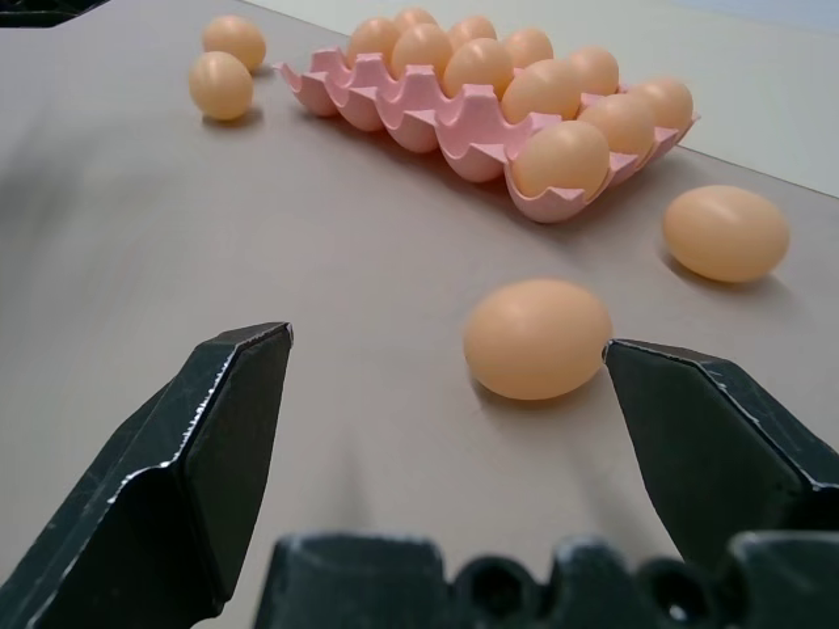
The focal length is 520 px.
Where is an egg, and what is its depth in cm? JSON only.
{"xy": [538, 334], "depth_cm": 15.8}
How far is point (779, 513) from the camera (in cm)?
6.0
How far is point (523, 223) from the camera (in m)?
0.261
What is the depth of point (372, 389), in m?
0.178
